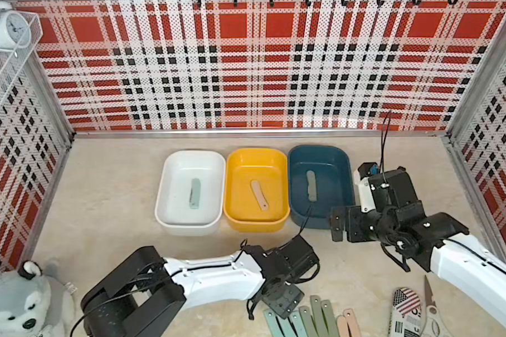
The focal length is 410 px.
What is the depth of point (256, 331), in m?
0.860
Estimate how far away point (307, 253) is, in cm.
71.6
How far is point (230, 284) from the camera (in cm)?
59.4
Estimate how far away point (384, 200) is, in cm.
65.7
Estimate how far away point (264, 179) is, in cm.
111.6
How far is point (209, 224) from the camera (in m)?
0.958
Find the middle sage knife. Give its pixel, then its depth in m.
(318, 320), 0.871 m
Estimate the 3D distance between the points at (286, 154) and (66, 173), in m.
0.626
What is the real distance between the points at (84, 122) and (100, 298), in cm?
87.1
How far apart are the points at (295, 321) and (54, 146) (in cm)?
86.4
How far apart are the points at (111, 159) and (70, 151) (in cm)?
15.1
